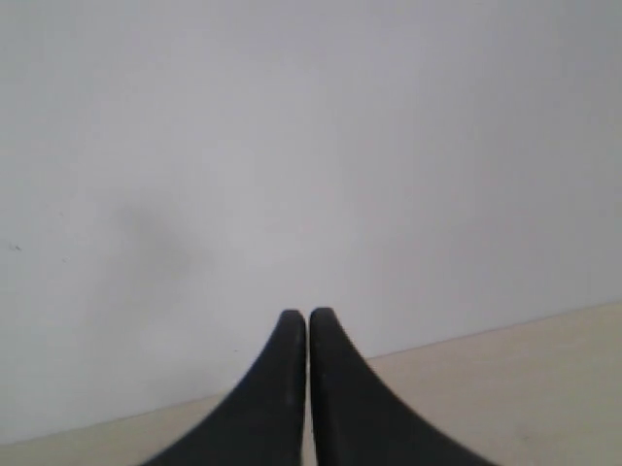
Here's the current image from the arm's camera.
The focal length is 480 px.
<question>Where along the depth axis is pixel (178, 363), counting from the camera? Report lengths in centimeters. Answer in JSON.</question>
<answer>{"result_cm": 77}</answer>
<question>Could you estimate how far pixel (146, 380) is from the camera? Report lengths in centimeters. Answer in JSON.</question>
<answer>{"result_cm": 78}</answer>
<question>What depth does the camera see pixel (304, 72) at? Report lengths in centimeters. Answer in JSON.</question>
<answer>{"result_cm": 62}</answer>
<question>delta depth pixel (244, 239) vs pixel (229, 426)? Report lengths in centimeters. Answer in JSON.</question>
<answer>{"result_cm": 63}</answer>
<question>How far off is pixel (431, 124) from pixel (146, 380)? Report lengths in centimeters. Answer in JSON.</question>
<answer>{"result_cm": 59}</answer>
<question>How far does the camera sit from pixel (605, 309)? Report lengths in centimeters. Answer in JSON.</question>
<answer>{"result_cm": 70}</answer>
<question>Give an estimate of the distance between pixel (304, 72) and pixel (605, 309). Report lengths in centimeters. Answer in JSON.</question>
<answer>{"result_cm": 54}</answer>
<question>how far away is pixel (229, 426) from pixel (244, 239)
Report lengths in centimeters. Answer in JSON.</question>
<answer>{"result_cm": 64}</answer>
